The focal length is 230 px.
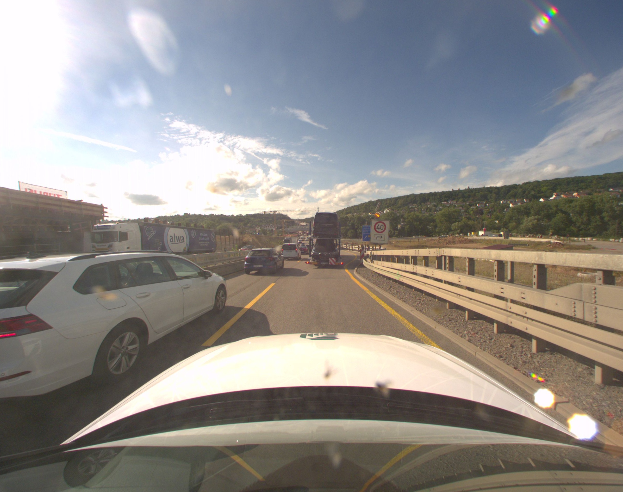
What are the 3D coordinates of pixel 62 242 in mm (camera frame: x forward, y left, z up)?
(23249, 25252, 206)

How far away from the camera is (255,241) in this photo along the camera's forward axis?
78.7 metres

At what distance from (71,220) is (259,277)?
24.9 m

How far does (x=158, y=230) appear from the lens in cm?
2454

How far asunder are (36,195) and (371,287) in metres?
27.9

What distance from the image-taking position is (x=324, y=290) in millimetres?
8142

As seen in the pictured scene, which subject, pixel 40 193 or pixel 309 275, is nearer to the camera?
pixel 309 275

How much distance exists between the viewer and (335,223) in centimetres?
1591

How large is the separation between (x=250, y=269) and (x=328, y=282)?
486 centimetres

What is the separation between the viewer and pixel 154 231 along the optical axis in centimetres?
2391

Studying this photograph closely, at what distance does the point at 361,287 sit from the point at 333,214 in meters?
8.42

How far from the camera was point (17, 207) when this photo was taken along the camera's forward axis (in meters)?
18.0

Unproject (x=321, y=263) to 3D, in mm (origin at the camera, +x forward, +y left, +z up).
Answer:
(15664, -397, -1228)

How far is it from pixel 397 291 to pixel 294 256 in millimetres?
17727

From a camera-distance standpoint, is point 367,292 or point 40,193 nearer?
point 367,292

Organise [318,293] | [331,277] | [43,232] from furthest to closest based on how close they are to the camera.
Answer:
1. [43,232]
2. [331,277]
3. [318,293]

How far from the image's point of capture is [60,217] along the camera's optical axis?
21699 millimetres

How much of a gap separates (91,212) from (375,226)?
2840 cm

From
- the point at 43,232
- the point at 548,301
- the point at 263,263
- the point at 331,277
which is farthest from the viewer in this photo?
the point at 43,232

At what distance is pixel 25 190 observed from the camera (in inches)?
732

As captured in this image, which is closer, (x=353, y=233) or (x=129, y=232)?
(x=353, y=233)

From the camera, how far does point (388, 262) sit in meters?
9.53

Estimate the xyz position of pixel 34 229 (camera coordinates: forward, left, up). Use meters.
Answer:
(21.20, 25.61, 1.35)
